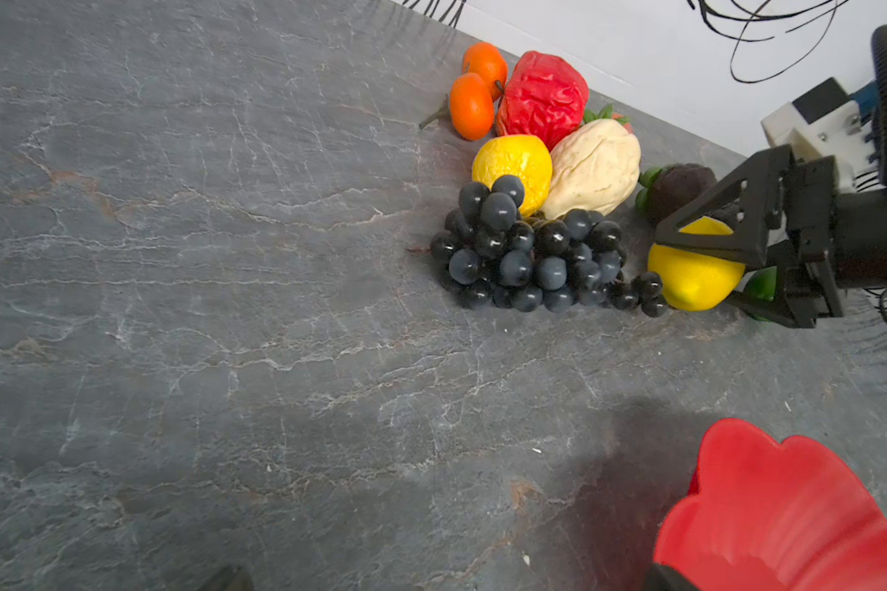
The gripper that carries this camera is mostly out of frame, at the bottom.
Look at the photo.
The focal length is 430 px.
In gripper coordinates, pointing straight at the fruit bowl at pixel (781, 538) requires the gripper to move down.
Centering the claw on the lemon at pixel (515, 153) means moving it 4.2 cm right and 6.4 cm up.
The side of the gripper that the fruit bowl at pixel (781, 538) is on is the right.
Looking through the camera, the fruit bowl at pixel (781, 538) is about 26.5 cm away.
